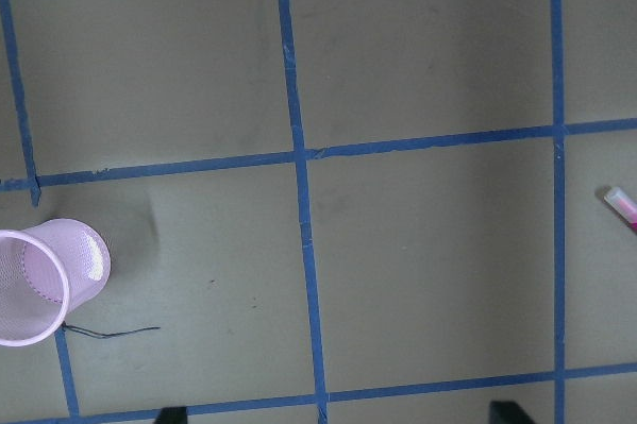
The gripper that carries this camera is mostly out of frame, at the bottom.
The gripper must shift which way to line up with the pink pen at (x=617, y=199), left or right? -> Confirmed: right.
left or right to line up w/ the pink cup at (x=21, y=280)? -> For the pink cup at (x=21, y=280), it's left.
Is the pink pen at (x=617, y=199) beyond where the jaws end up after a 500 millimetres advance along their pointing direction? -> No.
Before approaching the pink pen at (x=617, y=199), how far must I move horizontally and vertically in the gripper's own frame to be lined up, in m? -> Move the gripper 0.283 metres to the right and 0.059 metres up.
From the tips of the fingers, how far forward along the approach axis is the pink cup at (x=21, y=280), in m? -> 0.283 metres in the pointing direction.
